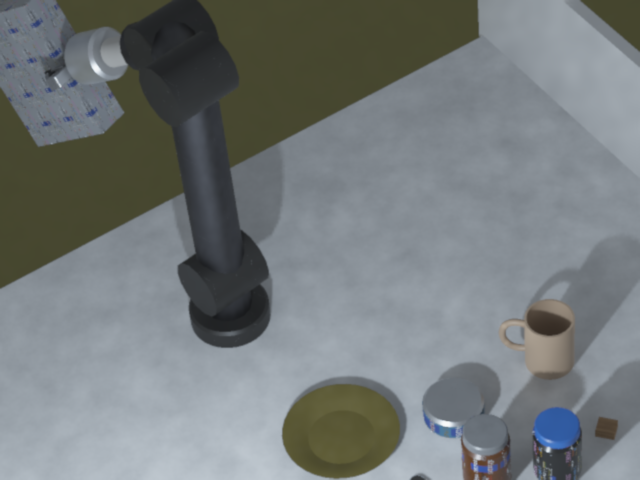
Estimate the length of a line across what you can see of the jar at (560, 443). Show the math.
Physical size ≈ 6.3 cm
Edges: (533, 443), (581, 443)
Size in pixels = 581 - 533 = 48 px
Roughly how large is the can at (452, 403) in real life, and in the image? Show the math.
Physical size ≈ 8.9 cm
Edges: (429, 428), (473, 383)
Size in pixels = √((473 - 429)² + (428 - 383)²) = 63 px
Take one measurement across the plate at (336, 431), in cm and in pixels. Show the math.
Physical size ≈ 16.1 cm
Edges: (282, 431), (399, 431)
Size in pixels = 399 - 282 = 117 px
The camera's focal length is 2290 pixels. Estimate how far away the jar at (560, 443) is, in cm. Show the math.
Distance from the camera = focal length · physical size / size in pixels = 2290 · 6.3 / 48 = 300.6 cm
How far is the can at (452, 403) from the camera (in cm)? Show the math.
Distance from the camera = focal length · physical size / size in pixels = 2290 · 8.9 / 63 = 323.5 cm
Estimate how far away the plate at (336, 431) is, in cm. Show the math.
Distance from the camera = focal length · physical size / size in pixels = 2290 · 16.1 / 117 = 315.1 cm
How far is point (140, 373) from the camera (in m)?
3.262
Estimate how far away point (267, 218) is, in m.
3.443
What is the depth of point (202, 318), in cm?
327.6
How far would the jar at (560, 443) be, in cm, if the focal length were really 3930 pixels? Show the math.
Distance from the camera = focal length · physical size / size in pixels = 3930 · 6.3 / 48 = 515.8 cm
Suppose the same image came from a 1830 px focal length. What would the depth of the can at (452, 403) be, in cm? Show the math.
Distance from the camera = focal length · physical size / size in pixels = 1830 · 8.9 / 63 = 258.5 cm
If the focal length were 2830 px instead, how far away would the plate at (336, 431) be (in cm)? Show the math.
Distance from the camera = focal length · physical size / size in pixels = 2830 · 16.1 / 117 = 389.4 cm
